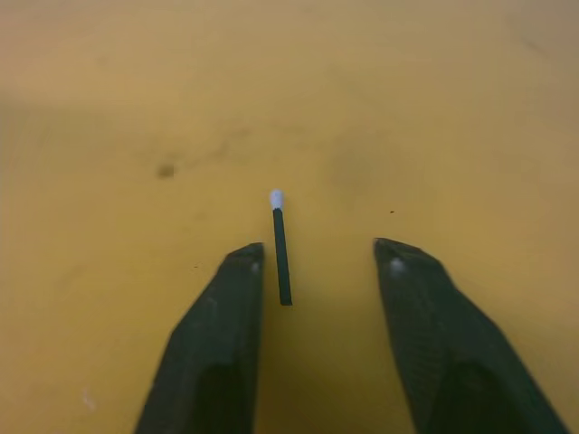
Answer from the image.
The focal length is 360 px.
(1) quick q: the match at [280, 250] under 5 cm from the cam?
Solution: No.
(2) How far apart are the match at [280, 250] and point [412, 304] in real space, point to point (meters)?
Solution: 0.048 m.
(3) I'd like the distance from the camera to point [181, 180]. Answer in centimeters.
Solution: 13.1 cm.
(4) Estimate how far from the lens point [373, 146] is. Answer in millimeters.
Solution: 140 mm.
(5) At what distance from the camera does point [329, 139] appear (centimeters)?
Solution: 14.3 cm.
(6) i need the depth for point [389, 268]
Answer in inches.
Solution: 3.4 in.
